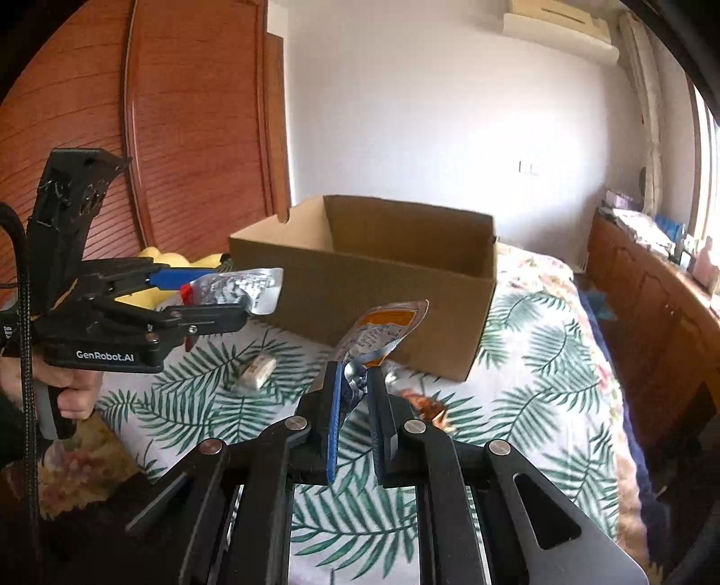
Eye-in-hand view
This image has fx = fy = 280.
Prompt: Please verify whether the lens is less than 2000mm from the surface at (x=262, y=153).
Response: Yes.

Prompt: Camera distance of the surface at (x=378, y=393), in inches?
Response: 3.9

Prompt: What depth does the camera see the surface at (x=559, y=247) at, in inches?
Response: 65.6

